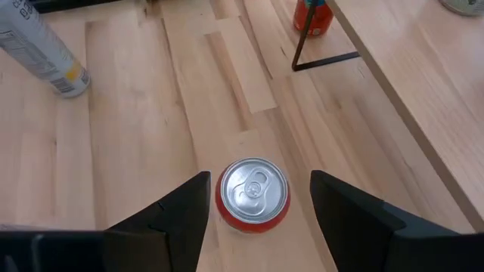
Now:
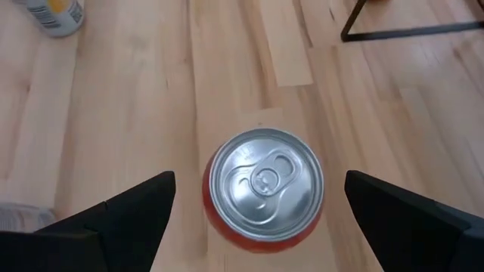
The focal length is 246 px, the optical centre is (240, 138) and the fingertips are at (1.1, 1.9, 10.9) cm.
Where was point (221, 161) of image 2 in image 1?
[225, 182]
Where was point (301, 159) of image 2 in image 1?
[271, 172]
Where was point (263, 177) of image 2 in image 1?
[251, 187]
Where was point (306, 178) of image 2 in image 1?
[276, 182]
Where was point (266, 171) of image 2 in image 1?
[253, 183]
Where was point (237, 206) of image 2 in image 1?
[242, 208]
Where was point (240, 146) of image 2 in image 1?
[235, 171]
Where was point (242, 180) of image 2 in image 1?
[240, 193]
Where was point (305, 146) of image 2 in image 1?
[273, 164]
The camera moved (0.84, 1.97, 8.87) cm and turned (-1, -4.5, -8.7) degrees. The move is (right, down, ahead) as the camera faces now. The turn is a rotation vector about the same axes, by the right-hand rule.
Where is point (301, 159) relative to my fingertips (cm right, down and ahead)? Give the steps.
In image 1: (271, 172)
Lens distortion: small
Without the rotation = (271, 172) rotated by (1, 4.5, 8.7) degrees = (285, 174)
Disparity in x = 285 - 301 = -16 px
Pixels from centre = 285 - 240 = 45 px
Depth = (focal length × move right - pixels from centre × move ahead) / disparity = (246 × 0.84 - 45 × 8.87) / (-16) = (206.64 - 399.15) / (-16) = -192.51 / (-16) = 12.0 cm
Right of the camera = (x - centre x) × depth / focal length = (301 - 240) × 12.0 / 246 = 3.0 cm
Down from the camera = (y - centre y) × depth / focal length = (159 - 138) × 12.0 / 246 = 1.0 cm
Offset = (right, down, depth) - fingertips = (3.0, 1.0, 12.0) - (1.1, 1.9, 10.9) = (1.9, -0.9, 1.1) cm
Between the fingers? maybe
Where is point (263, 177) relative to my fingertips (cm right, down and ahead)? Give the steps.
In image 1: (251, 187)
Lens distortion: small
Without the rotation = (251, 187) rotated by (1, 4.5, 8.7) degrees = (263, 185)
Disparity in y = 185 - 177 = 8 px, too small to triangulate
Depth by eye ≈ 11.6 cm
Right of the camera = (x - centre x) × depth / focal length = (263 - 240) × 11.6 / 246 = 1.1 cm
Down from the camera = (y - centre y) × depth / focal length = (177 - 138) × 11.6 / 246 = 1.8 cm
Offset = (right, down, depth) - fingertips = (1.1, 1.8, 11.6) - (1.1, 1.9, 10.9) = (0.0, -0.1, 0.7) cm
Between the fingers? maybe
